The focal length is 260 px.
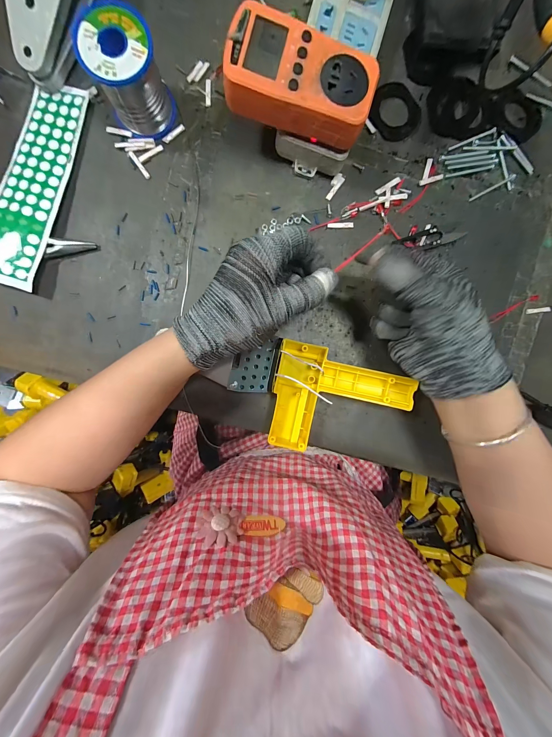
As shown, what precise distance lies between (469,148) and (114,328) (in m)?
0.455

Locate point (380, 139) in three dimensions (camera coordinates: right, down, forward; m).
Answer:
(0.119, -0.261, 0.297)

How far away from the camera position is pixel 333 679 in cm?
14.9

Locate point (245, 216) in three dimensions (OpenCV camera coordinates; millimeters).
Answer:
(-35, -173, 298)

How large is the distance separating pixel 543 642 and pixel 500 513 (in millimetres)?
85

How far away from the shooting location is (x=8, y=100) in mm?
280

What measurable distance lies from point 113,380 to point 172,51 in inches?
14.57

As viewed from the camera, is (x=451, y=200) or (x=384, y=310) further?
(x=451, y=200)

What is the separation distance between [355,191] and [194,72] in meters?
0.216

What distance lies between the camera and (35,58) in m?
0.258

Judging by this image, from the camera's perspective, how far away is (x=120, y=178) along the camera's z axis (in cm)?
29.0

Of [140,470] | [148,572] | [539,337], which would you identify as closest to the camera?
[148,572]

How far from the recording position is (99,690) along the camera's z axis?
127 mm

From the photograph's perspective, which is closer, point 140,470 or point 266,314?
point 266,314

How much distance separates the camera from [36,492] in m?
0.208

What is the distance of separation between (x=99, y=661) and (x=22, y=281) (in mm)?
332

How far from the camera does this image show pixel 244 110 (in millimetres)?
237

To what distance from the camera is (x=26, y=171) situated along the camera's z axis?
27.6cm

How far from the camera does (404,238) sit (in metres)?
0.298

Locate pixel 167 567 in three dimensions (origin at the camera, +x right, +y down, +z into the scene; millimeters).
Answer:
(-76, 139, 182)

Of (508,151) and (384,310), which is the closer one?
(384,310)

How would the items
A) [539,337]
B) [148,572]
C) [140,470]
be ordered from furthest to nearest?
[140,470]
[539,337]
[148,572]

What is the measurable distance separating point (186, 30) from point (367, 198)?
0.894 ft
